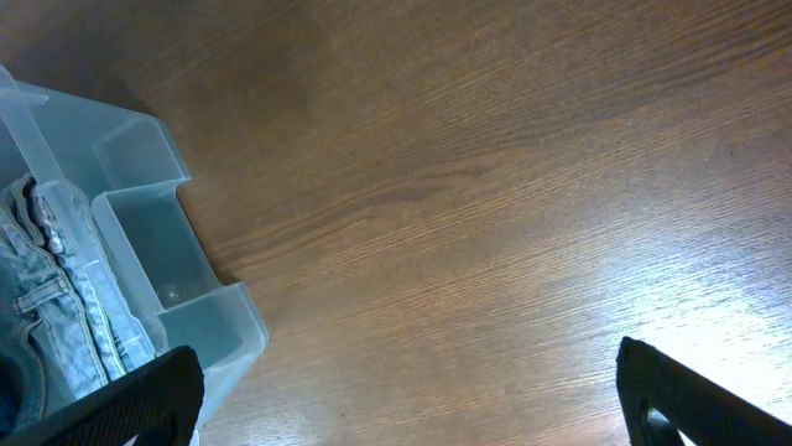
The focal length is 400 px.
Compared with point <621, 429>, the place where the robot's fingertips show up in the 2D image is higher.
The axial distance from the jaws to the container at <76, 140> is 25.2 centimeters.
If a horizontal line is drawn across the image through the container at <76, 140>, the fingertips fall below it.
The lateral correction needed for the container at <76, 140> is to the left.
